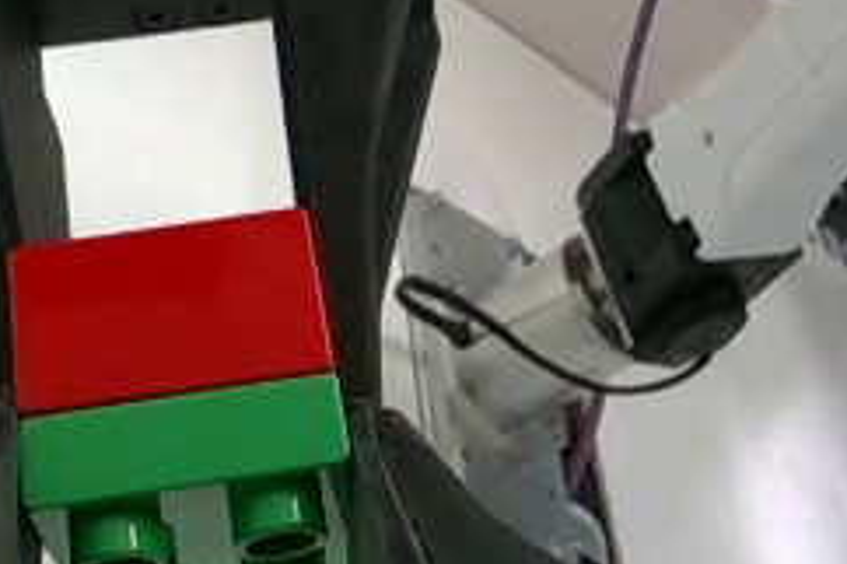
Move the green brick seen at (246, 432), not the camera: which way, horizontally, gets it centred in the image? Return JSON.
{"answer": "right"}
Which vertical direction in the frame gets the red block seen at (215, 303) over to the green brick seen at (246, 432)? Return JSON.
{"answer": "down"}
